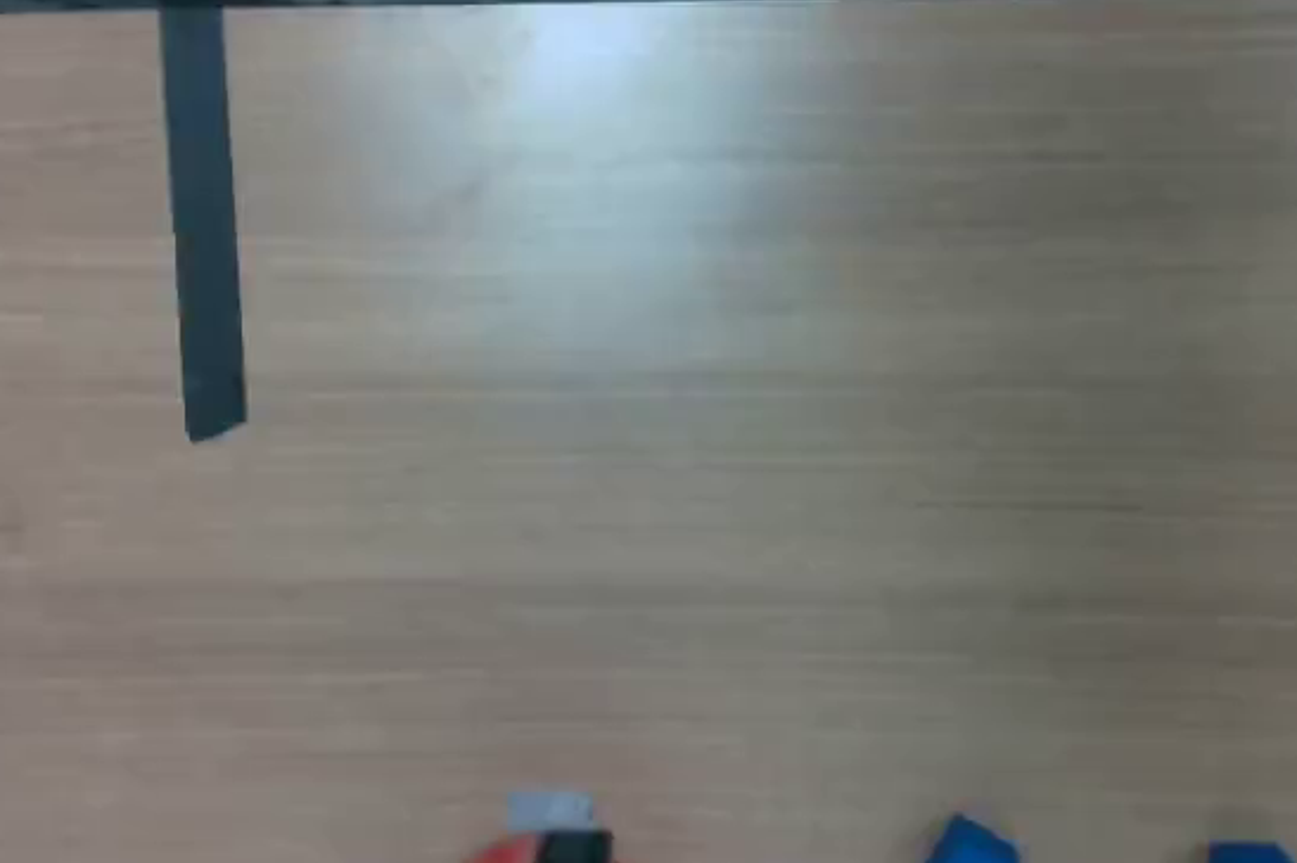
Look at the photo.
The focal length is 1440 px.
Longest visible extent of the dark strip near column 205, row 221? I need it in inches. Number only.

6.2

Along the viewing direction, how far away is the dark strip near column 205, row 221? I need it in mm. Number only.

534

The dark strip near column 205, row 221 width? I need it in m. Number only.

0.024

